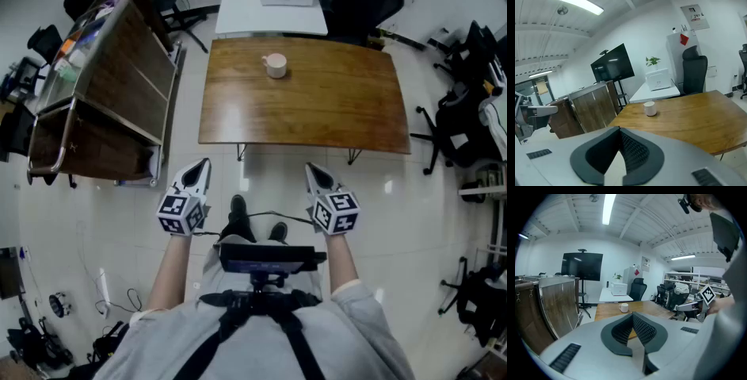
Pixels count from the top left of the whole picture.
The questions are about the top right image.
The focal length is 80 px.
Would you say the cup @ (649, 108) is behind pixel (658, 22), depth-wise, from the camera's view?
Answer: Nope
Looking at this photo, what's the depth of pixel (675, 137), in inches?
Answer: About 14.4 inches
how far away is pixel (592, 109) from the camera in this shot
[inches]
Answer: About 41.1 inches
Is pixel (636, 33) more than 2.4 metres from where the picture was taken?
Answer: Nope
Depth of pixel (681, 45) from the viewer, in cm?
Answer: About 107.9 centimetres
